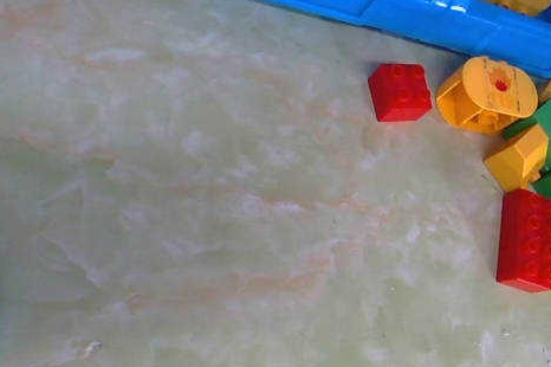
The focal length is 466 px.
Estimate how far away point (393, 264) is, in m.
0.285
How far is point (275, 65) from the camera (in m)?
0.286
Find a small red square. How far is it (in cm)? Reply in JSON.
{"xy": [400, 94], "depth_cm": 28.8}
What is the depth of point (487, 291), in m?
0.307
